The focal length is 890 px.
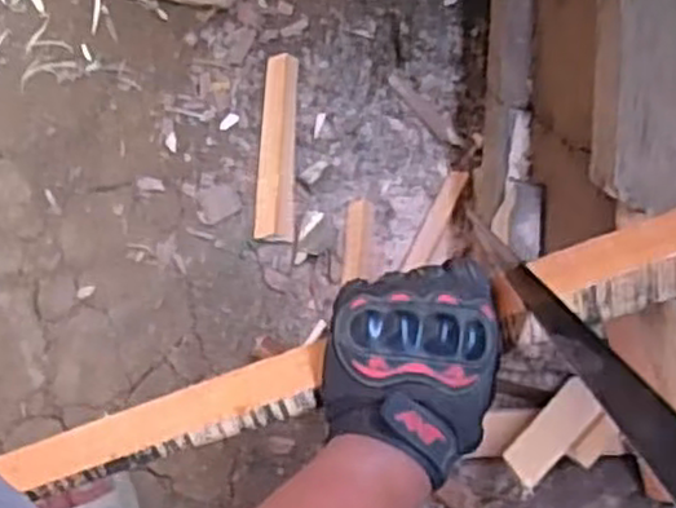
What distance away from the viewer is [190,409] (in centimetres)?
55.4

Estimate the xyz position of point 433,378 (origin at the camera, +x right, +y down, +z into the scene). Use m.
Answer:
(0.053, 0.071, 0.507)

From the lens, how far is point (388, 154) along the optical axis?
2.774ft

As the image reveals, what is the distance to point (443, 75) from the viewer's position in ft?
2.861

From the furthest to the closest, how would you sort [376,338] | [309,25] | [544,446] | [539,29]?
[309,25] → [539,29] → [544,446] → [376,338]

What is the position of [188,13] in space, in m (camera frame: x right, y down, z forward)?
(-0.147, -0.232, 0.858)

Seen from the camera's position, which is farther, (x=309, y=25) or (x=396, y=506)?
(x=309, y=25)

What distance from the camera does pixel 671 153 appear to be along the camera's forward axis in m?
0.628

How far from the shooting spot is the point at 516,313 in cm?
55.0

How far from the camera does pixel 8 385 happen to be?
756mm

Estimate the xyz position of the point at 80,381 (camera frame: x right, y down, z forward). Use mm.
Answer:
(-227, 113, 759)

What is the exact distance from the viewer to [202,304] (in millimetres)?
785

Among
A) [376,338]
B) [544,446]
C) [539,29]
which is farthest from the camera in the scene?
[539,29]

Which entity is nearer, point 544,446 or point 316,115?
point 544,446

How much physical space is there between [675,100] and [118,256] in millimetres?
469

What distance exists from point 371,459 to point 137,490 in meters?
0.343

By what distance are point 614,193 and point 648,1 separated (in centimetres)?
14.7

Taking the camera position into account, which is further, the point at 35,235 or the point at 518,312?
the point at 35,235

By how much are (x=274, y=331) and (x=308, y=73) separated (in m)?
0.251

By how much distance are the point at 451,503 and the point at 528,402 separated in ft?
0.361

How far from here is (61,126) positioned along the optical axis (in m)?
0.825

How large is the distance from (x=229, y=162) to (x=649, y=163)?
14.67 inches

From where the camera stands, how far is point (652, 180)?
615 mm
